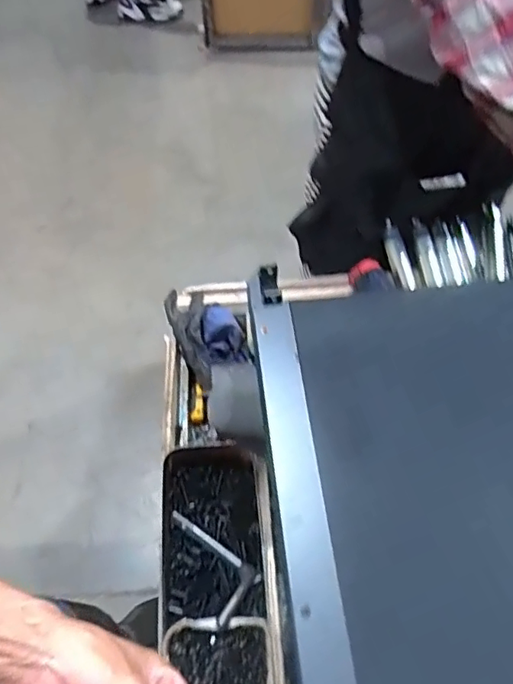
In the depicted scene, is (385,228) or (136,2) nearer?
(385,228)

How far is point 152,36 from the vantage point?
7.983ft

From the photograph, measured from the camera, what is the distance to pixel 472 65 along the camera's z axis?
53.0 cm

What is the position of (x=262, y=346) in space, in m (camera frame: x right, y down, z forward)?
(0.006, 0.005, 0.564)

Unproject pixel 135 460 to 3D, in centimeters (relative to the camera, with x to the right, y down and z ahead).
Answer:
(-30.9, 30.2, 145.7)

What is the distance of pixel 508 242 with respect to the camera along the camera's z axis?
3.203 ft

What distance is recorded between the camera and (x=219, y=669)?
66.8cm

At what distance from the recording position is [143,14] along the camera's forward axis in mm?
2438

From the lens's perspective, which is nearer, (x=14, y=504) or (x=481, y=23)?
(x=481, y=23)

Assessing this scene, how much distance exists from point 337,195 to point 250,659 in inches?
26.56

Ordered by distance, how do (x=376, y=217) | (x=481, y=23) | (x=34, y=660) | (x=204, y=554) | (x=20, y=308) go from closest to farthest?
(x=34, y=660) → (x=481, y=23) → (x=204, y=554) → (x=376, y=217) → (x=20, y=308)

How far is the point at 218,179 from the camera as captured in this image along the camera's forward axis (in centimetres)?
206.2

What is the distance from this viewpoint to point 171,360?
0.93 meters

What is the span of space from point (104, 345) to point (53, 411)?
0.25 m

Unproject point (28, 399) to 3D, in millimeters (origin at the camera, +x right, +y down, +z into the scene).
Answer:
(-663, 168, 1655)

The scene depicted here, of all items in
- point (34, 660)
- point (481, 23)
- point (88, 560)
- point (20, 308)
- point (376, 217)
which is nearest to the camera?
point (34, 660)

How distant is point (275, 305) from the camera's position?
58.9 cm

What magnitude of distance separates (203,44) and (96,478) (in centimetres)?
192.7

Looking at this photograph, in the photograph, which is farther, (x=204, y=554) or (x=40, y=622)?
(x=204, y=554)

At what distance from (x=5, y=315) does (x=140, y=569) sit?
958 millimetres

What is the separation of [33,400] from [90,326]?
28.6 cm

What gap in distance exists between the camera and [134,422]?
1.53m

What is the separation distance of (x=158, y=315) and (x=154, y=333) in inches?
2.57
